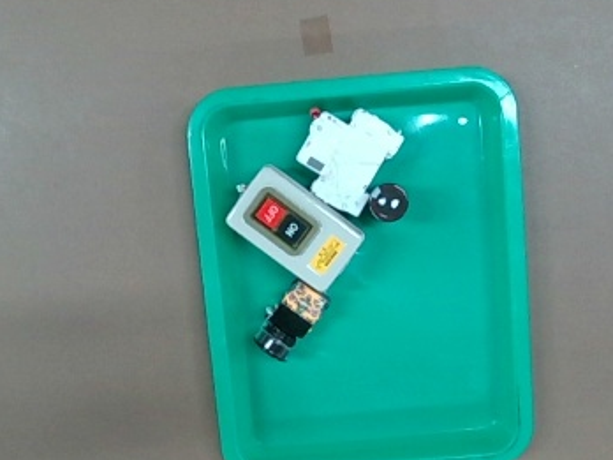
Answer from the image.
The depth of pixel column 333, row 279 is 53.3 centimeters.
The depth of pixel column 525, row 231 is 57.5 centimeters.
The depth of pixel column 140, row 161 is 58.5 centimeters.
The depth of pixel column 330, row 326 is 58.7 centimeters.
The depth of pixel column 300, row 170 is 57.6 centimeters.
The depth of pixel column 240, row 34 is 57.3 centimeters.
